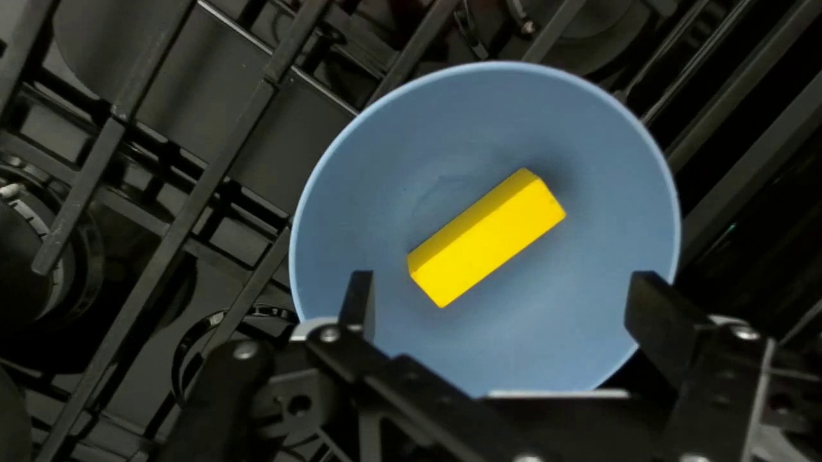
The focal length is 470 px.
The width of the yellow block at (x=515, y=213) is 3.4 centimetres.
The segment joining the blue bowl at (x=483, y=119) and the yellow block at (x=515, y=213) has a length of 5.0 centimetres.
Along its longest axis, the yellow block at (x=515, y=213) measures 8.0 centimetres.
